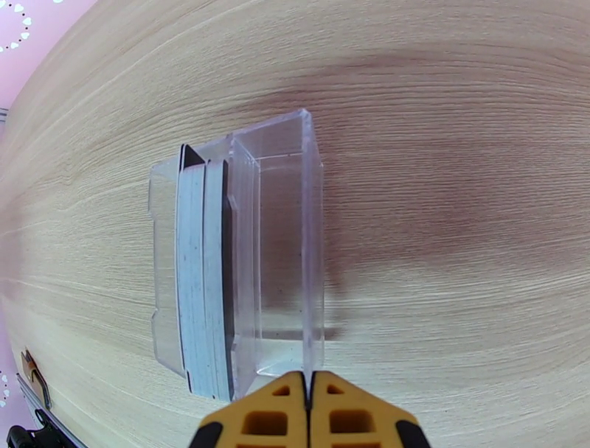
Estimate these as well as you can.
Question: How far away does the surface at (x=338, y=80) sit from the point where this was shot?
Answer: 15.9 centimetres

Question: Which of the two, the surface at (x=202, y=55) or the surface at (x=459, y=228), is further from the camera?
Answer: the surface at (x=202, y=55)

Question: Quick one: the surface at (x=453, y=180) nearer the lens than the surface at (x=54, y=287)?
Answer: yes

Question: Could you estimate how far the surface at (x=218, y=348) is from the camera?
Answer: 10.8 centimetres

